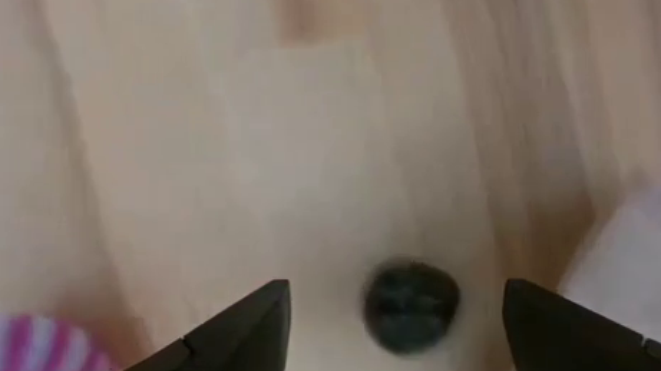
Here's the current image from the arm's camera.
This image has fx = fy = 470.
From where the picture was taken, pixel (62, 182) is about 15.1 cm away.
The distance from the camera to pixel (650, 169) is 11.7 cm.
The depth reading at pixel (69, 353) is 12.6 cm.
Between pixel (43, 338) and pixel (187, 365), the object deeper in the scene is pixel (43, 338).
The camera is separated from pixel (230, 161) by 14.0 cm.
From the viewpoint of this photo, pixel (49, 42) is 15.0 cm away.
